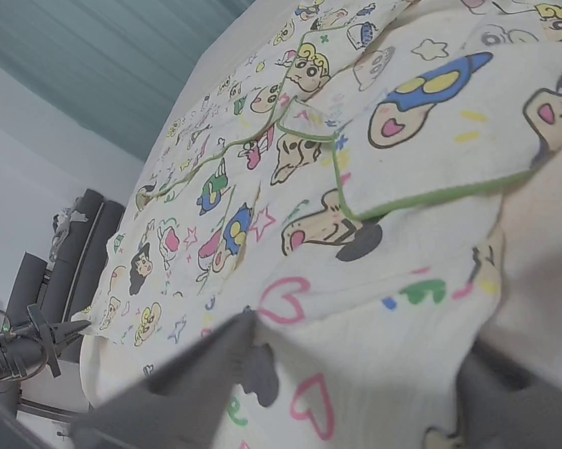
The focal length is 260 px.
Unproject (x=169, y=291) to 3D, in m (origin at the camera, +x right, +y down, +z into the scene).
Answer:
(-0.097, 0.059, 0.225)

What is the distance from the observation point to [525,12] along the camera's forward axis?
7.0 cm

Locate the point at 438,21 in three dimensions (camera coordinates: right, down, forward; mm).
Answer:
(103, -135, 122)

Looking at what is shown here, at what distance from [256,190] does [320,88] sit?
9.8 cm

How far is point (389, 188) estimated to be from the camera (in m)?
0.080

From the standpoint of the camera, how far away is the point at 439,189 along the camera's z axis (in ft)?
0.222

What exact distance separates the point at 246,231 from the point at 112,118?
2299 mm

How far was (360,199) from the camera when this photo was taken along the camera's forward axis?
0.088 metres

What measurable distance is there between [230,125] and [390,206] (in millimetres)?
238

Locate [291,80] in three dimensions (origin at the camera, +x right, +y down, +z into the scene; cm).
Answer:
(0.6, -11.6, 19.2)

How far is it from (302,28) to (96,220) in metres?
2.087

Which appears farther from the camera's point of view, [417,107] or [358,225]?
[358,225]

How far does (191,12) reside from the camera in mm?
1228

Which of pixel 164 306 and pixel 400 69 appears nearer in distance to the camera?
pixel 400 69

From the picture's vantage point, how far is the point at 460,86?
69 mm

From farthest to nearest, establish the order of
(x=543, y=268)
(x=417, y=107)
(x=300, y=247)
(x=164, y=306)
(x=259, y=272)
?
1. (x=164, y=306)
2. (x=259, y=272)
3. (x=300, y=247)
4. (x=417, y=107)
5. (x=543, y=268)

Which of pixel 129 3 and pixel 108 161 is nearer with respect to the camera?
pixel 129 3

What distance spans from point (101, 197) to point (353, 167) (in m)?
2.304

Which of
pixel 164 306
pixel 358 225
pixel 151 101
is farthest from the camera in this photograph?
pixel 151 101

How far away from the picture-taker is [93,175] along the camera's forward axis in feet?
6.128

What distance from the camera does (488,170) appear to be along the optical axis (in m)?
0.060

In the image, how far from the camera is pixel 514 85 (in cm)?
5.7

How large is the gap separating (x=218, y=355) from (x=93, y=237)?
6.955 ft
